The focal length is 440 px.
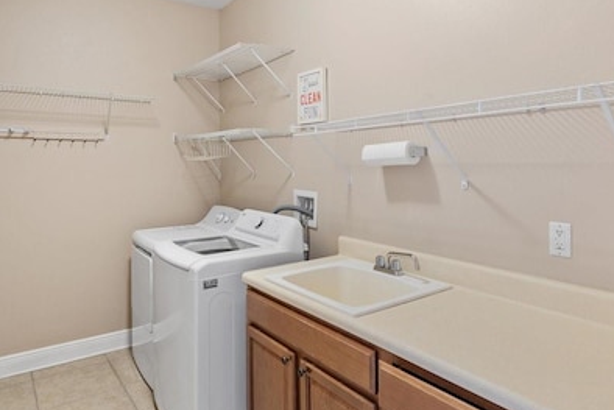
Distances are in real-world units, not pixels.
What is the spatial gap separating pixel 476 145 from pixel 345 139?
29.6 inches

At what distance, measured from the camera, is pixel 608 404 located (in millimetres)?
869

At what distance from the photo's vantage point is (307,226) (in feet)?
8.04

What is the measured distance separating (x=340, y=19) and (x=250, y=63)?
0.85m

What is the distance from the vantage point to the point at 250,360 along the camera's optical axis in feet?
6.29

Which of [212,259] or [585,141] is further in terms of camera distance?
[212,259]

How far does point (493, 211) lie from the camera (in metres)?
1.56

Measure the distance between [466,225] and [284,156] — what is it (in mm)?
1305

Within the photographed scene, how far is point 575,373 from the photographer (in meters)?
1.00

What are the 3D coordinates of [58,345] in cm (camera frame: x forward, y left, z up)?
(293, 159, -89)

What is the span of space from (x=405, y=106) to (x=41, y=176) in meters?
2.32

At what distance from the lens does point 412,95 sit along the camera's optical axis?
183 centimetres

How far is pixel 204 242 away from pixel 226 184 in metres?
0.90

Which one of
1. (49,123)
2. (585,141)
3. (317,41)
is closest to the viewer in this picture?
(585,141)

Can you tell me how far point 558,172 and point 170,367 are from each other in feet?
6.11

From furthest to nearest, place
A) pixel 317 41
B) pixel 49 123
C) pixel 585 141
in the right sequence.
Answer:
pixel 49 123, pixel 317 41, pixel 585 141

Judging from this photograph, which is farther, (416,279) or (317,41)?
(317,41)

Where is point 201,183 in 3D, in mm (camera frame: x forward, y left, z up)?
(3402, 807, 178)

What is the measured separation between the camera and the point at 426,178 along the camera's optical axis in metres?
1.80

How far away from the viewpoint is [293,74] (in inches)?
99.0

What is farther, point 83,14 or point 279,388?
point 83,14

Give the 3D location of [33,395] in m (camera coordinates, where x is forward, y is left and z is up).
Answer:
(2.58, 1.53, -1.06)

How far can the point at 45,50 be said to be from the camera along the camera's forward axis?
2752 mm
